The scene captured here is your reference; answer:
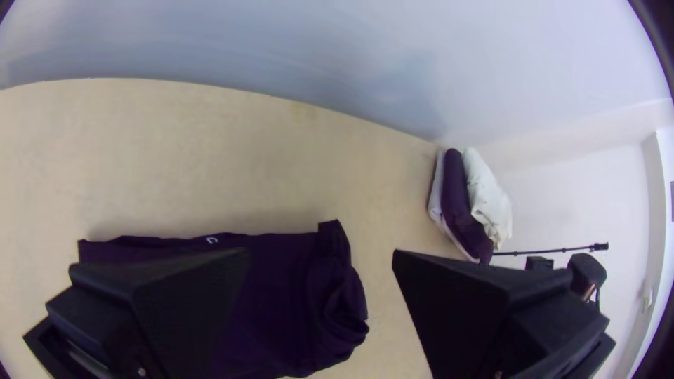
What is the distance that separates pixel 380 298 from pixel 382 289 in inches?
0.63

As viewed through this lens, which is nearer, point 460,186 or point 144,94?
point 144,94

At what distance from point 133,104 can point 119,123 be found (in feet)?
0.093

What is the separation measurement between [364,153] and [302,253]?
7.67 inches

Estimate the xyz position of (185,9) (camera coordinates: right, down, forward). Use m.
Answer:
(-0.189, -0.261, 0.226)

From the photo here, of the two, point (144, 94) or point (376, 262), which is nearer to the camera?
point (144, 94)

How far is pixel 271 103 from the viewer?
0.991 feet

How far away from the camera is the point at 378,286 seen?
36.6cm

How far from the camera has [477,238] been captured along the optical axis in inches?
18.11

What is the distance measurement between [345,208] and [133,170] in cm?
28.1

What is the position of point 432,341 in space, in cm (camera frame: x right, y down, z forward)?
(4.0, 5.3, 6.8)

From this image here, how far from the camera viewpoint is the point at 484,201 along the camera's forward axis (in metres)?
0.372

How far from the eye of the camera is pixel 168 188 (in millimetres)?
220

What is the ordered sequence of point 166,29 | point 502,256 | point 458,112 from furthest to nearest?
point 502,256, point 458,112, point 166,29

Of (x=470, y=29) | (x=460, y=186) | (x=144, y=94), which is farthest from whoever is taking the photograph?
(x=460, y=186)

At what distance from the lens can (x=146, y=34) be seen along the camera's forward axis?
0.242m

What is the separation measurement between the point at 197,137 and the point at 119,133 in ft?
0.316

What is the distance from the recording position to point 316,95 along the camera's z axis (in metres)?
0.511

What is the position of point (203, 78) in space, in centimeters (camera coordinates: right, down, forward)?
(-22.6, -22.3, 39.2)

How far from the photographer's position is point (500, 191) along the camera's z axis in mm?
500

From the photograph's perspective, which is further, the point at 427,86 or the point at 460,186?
the point at 427,86

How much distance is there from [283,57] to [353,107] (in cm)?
24.6

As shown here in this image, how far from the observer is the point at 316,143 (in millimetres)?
334
